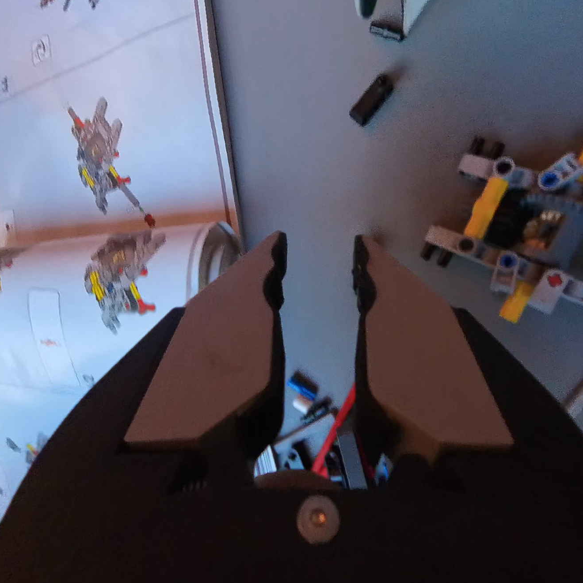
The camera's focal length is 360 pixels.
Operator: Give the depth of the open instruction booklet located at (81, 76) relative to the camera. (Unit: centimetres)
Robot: Roughly 22 cm.
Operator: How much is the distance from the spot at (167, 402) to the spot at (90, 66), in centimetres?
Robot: Roughly 24 cm.
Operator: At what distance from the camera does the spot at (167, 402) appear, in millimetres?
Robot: Roughly 74 mm.
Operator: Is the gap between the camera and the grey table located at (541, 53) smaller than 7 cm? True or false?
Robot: False.
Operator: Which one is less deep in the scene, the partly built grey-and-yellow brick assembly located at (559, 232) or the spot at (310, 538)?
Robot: The spot at (310, 538).
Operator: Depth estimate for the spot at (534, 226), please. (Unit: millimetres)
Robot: Roughly 130 mm.
